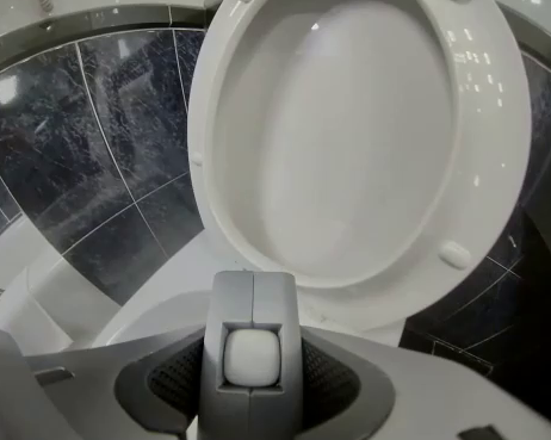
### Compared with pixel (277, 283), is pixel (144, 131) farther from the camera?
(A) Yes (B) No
A

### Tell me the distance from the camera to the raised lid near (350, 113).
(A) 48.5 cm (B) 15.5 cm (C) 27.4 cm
B

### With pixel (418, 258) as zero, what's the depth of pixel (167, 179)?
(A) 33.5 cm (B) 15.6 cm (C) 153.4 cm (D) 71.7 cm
A

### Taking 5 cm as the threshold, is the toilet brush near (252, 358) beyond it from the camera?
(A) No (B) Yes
B

